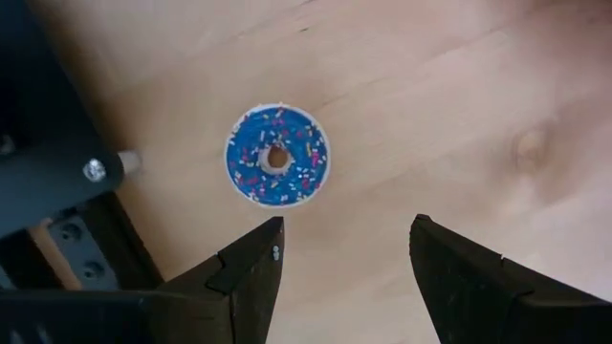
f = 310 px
**Question:** If the dark frame bar at <57, 167> started tipping sideways toward the blue sprinkled donut at <277, 157>, which side of the dark frame bar at <57, 167>, right or left as the camera sees it, would need a brace?
Options: left | right
**Answer:** right

**Question:** To switch this shot from landscape to portrait, suppose you rotate it a quarter turn to the left, counterclockwise. Would the blue sprinkled donut at <277, 157> then sit below or above the dark frame bar at <57, 167>?
Options: below | above
**Answer:** above

